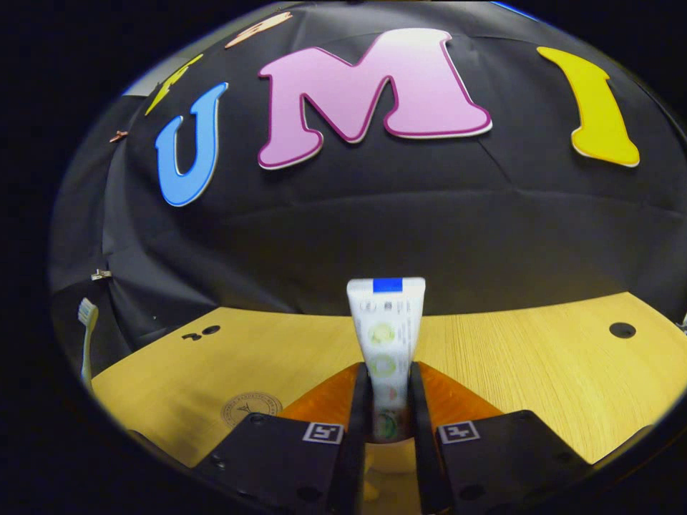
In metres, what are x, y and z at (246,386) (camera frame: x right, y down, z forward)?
(-0.158, 0.214, 0.274)

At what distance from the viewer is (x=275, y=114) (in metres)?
0.314

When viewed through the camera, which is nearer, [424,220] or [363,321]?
[363,321]

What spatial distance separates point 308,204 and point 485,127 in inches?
12.02

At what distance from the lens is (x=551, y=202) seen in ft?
0.748

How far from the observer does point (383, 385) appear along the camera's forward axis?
11.4cm

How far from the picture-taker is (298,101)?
11.57 inches

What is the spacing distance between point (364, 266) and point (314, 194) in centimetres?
16.2

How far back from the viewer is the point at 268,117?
0.321 m

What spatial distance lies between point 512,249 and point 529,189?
4.46 inches

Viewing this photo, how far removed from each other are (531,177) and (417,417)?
35.4cm

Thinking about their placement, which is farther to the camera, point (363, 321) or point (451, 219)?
point (451, 219)

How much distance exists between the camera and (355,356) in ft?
1.065

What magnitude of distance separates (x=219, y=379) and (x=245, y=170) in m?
0.415

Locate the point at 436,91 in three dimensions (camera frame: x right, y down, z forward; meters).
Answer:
(0.114, -0.272, 0.227)

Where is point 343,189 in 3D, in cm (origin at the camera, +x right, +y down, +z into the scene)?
(-0.3, -11.7, 33.9)

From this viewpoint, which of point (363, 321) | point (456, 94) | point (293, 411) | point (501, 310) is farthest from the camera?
point (501, 310)

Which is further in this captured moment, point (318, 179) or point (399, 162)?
point (318, 179)

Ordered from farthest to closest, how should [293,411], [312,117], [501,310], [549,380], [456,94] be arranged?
[501,310]
[312,117]
[456,94]
[549,380]
[293,411]

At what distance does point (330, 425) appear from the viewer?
0.065 metres

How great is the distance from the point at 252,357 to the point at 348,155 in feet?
1.363

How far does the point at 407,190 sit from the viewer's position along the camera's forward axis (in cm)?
30.6

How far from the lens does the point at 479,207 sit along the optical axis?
27.9 cm
